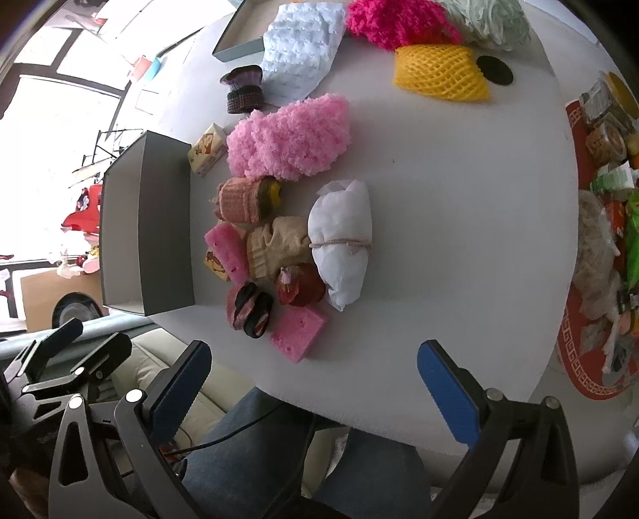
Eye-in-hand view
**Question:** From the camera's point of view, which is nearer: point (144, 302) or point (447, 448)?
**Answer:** Point (447, 448).

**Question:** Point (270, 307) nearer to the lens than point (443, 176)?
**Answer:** Nope.

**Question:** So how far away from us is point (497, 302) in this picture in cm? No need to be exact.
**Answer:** 20 cm.

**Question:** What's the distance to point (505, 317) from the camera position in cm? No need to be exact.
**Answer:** 19 cm.

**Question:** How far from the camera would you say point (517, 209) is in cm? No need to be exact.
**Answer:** 18 cm.

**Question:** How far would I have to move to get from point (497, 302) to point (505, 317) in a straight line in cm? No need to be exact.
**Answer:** 2 cm.

